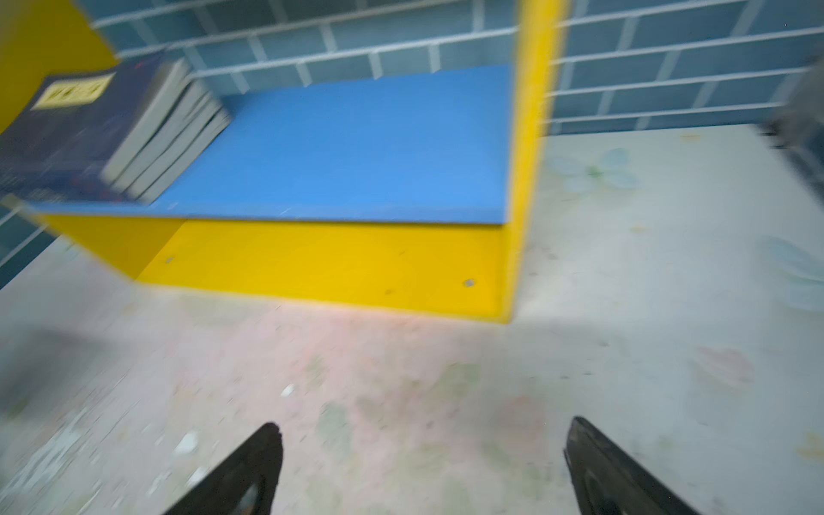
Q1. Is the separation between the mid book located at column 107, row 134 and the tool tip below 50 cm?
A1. Yes

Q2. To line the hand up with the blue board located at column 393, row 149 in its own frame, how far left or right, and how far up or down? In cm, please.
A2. Aligning the claw with the blue board located at column 393, row 149 in gripper coordinates takes 1.8 cm left and 6.2 cm up.

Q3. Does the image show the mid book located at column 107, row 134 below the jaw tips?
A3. No.

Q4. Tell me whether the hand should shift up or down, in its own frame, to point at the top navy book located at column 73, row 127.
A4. In gripper coordinates, pointing straight at the top navy book located at column 73, row 127 requires the gripper to move up.

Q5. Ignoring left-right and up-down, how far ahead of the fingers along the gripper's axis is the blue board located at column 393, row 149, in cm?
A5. I'd say 19.8 cm.

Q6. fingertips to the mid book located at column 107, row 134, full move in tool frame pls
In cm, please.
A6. Measured from the fingertips in gripper coordinates, the mid book located at column 107, row 134 lies 25.3 cm left, 7.3 cm up and 20.2 cm forward.

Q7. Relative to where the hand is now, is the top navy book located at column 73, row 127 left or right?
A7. For the top navy book located at column 73, row 127, it's left.

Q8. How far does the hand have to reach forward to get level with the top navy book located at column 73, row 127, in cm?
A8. Looks like 23.1 cm.

